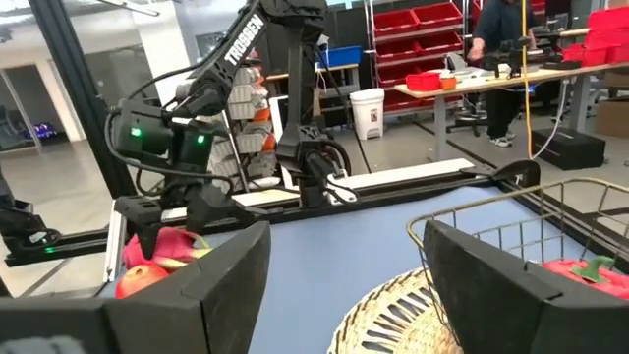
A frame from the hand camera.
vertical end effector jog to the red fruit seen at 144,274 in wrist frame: 211 millimetres down.
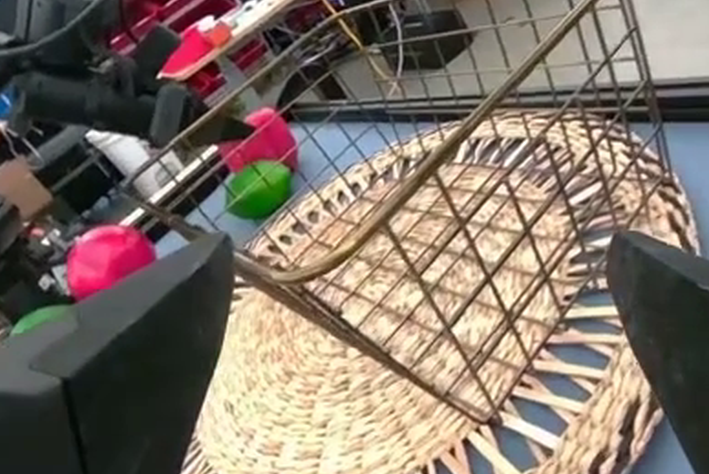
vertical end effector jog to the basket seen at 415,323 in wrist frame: 142 millimetres down.
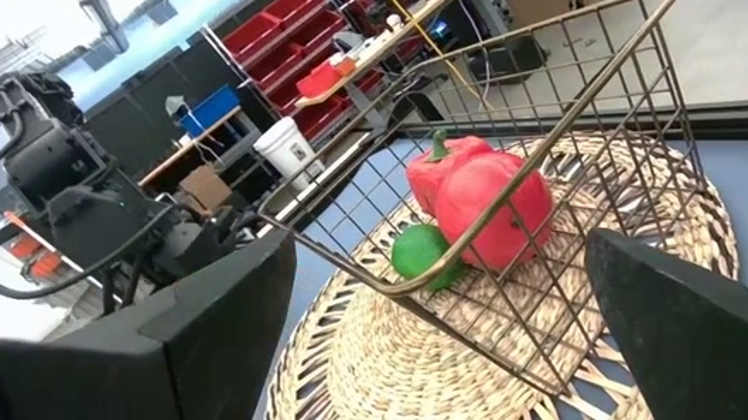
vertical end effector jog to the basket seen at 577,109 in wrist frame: 11 millimetres up.
